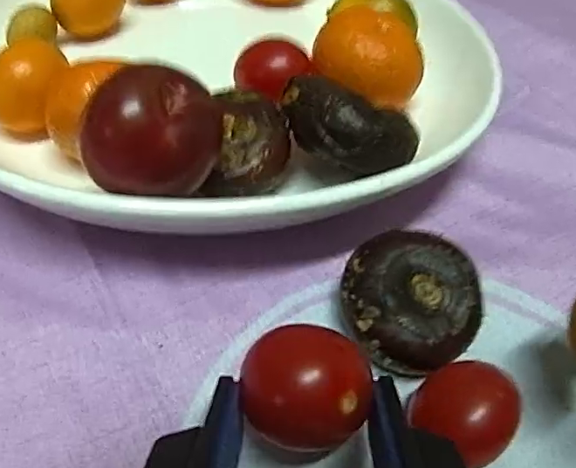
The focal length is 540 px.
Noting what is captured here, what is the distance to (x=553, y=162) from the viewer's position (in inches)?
8.85

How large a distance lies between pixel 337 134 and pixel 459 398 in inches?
3.25

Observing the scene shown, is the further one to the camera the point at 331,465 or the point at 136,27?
the point at 136,27

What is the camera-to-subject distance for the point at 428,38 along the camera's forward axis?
257 millimetres

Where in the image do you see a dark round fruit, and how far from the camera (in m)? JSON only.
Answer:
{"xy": [413, 303], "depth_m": 0.143}

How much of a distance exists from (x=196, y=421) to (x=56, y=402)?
3.9cm

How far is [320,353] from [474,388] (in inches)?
1.61

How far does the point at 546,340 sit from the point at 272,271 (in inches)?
3.70

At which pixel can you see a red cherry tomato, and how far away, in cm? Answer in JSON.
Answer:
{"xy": [305, 388], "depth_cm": 10.7}

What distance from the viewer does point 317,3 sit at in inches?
11.39

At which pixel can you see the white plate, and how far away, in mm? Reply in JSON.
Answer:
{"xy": [465, 137], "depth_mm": 167}

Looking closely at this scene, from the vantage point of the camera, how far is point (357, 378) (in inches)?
4.46

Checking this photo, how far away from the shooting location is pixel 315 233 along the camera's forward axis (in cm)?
18.0

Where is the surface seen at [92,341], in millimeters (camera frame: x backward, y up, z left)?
(-144, -30, 56)

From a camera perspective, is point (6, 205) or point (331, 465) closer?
point (331, 465)

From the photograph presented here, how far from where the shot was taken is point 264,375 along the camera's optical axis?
10.9 cm

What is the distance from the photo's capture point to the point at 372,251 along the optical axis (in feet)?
0.494

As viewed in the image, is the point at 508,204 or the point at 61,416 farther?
the point at 508,204

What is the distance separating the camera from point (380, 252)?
0.150 metres

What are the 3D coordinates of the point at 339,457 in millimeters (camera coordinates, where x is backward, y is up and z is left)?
(-131, -58, -13)
